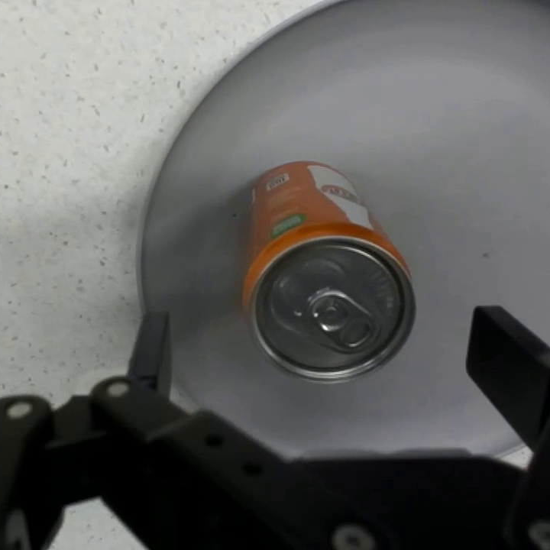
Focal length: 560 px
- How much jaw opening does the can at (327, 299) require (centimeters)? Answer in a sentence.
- Width-wise, the can at (327, 299) comes in at 5.0 cm.
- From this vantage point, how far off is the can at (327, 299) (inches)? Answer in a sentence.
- In camera coordinates, the can at (327, 299) has a depth of 7.0 in.
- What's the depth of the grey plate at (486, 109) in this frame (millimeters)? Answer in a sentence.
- The range from the camera to the grey plate at (486, 109) is 254 mm.
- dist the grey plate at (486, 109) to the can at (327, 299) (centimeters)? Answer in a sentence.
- The actual distance between the grey plate at (486, 109) and the can at (327, 299) is close to 14.2 cm.
